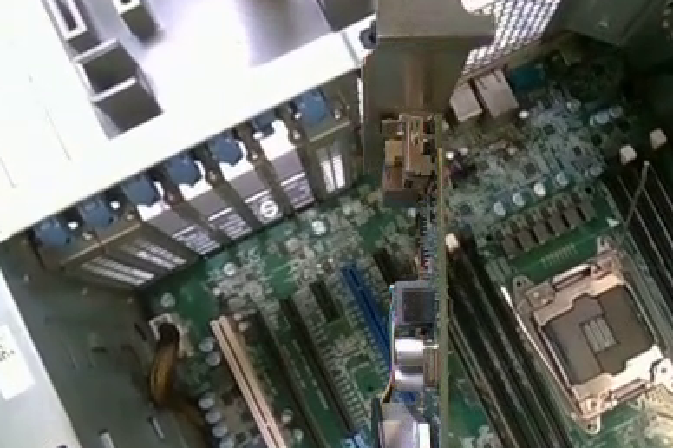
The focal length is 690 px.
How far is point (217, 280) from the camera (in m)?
0.406
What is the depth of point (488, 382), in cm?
40.0
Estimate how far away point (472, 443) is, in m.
0.402
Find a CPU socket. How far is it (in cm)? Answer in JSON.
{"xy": [581, 318], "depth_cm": 40.1}
